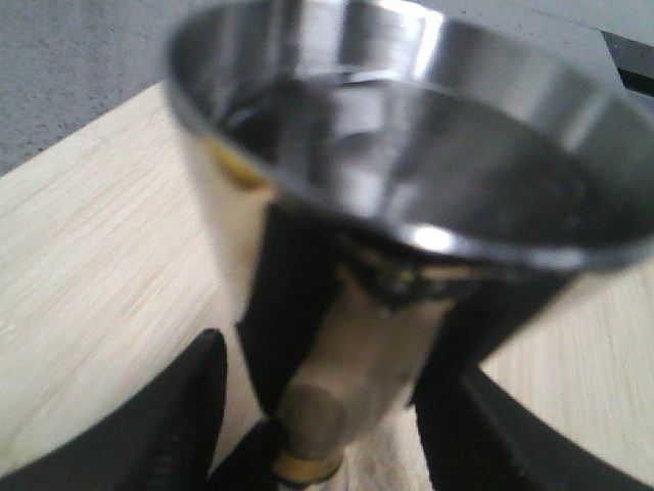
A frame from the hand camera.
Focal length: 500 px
Estimate depth: the point at (99, 384). Measure in m. Reply in plain English.
The camera is separated from the point at (99, 384) by 0.140 metres.
Estimate depth: the point at (594, 345). Measure in m. Reply in plain English.
The camera is separated from the point at (594, 345) by 0.192 metres.
Estimate depth: the point at (234, 71). Measure in m. Reply in plain English.
The camera is separated from the point at (234, 71) by 0.146 metres.
Estimate depth: the point at (46, 170). Measure in m. Reply in plain English.
The camera is separated from the point at (46, 170) by 0.203 metres.
Estimate depth: the point at (267, 444). Measure in m. Reply in plain English.
The camera is separated from the point at (267, 444) by 0.117 metres.
